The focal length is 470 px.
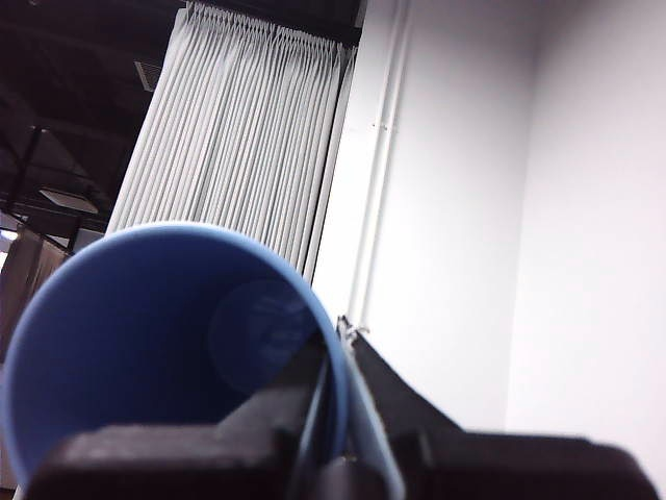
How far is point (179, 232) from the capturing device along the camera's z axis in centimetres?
11.7

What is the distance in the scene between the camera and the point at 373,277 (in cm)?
134.4

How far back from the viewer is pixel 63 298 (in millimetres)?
120

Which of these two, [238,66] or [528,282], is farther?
[238,66]

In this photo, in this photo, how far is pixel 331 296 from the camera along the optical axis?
132.7 cm

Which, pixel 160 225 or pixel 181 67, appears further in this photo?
pixel 181 67

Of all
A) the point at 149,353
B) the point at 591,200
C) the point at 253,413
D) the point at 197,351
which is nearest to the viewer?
the point at 253,413

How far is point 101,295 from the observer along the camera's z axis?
0.131m

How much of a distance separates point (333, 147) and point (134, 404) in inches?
54.50

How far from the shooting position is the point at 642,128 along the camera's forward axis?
1059mm

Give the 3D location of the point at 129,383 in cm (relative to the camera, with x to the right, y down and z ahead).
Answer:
(-6.5, 4.2, 14.6)

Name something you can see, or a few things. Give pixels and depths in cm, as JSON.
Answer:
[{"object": "blue cup", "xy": [156, 345], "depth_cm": 16.0}]

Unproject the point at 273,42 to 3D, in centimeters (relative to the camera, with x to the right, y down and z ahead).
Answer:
(-22.4, -67.8, 154.8)

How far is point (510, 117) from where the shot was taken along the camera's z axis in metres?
1.517

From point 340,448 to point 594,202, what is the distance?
1240mm

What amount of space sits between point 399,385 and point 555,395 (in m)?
1.225

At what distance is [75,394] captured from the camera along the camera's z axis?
4.94 inches
